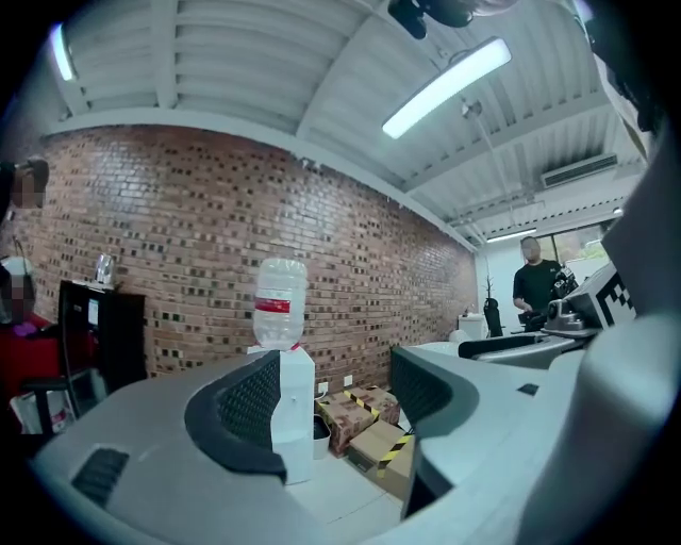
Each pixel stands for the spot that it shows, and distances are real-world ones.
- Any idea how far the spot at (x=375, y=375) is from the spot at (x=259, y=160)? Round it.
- 2.3 meters
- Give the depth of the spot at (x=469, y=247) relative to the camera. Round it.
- 3.6 meters
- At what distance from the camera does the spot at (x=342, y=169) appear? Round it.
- 1.6 meters
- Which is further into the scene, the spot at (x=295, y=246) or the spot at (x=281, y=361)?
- the spot at (x=295, y=246)
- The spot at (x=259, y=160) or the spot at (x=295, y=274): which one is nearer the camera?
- the spot at (x=295, y=274)
